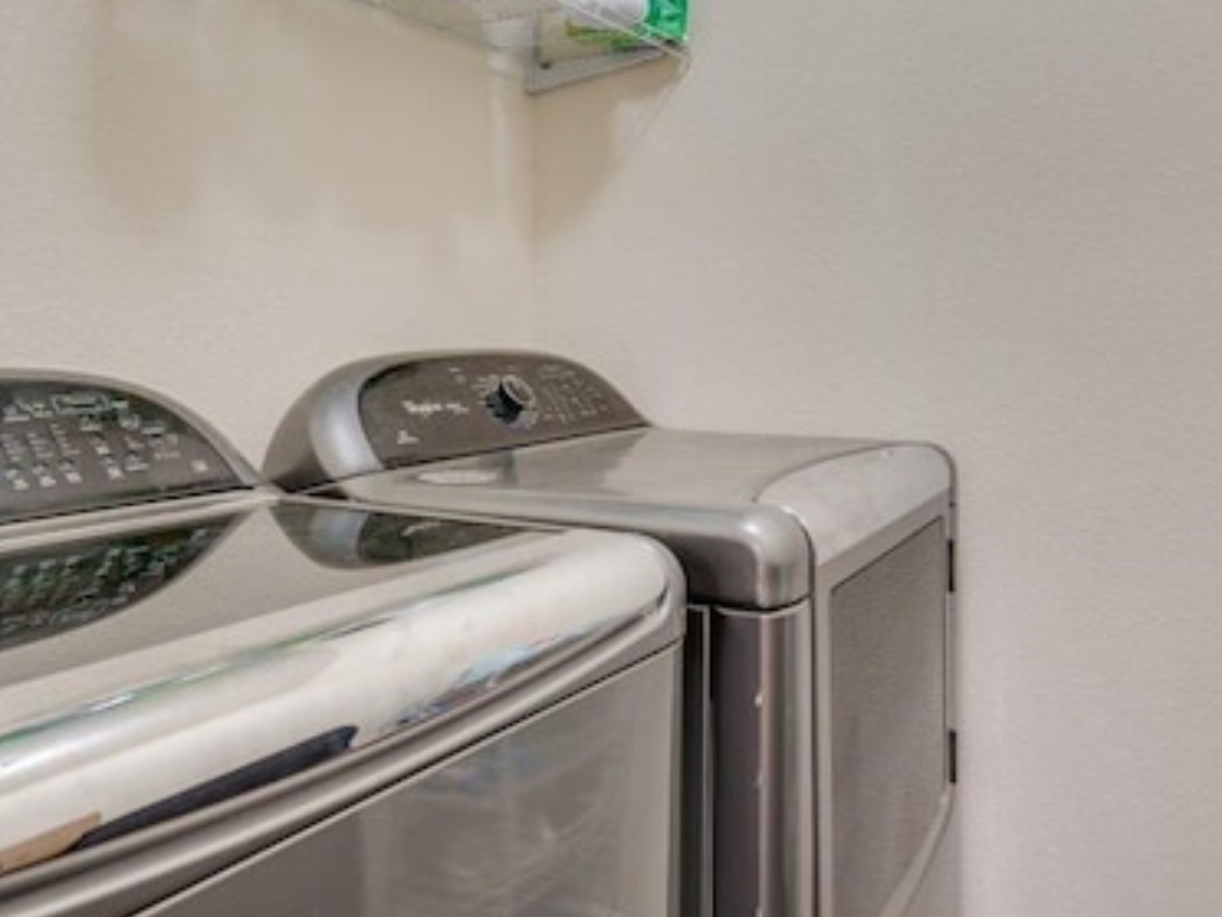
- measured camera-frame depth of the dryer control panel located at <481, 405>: 174 centimetres.
